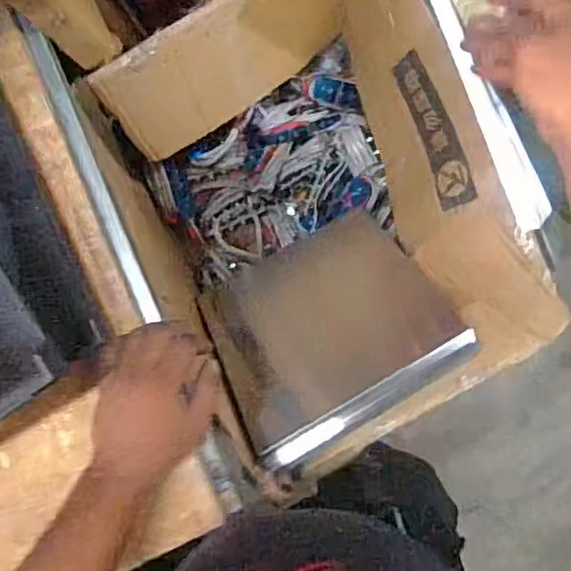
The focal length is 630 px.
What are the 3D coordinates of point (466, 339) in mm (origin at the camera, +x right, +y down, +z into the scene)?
(228, 67, 781)

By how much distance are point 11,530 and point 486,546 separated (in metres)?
1.037

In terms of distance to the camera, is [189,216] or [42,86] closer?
[42,86]

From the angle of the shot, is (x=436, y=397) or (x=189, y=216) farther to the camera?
(x=189, y=216)

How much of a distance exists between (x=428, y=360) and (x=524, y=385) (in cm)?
82.3

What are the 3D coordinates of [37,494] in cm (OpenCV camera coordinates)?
(-21.5, 18.0, 56.8)

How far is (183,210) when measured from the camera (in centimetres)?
106.4

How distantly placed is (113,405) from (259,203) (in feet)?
2.160

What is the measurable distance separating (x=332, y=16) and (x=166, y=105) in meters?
0.297

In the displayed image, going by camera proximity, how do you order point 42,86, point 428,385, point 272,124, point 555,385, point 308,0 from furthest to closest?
point 555,385 > point 272,124 > point 308,0 > point 428,385 > point 42,86

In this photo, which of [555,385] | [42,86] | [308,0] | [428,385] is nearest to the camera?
[42,86]

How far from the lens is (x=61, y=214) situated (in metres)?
0.580

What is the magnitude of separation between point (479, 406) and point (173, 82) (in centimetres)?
106.0

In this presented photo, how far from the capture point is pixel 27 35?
0.601 metres

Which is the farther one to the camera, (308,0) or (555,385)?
(555,385)

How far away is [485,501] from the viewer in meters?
1.327

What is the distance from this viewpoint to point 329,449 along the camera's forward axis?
786 millimetres

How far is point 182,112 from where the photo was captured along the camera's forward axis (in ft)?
2.909

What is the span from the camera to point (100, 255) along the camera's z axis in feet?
1.917

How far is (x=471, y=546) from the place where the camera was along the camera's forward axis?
4.294 ft

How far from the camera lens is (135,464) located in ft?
1.683

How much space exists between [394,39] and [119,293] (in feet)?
1.824

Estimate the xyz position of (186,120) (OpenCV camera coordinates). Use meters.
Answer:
(-0.144, -0.242, 0.907)
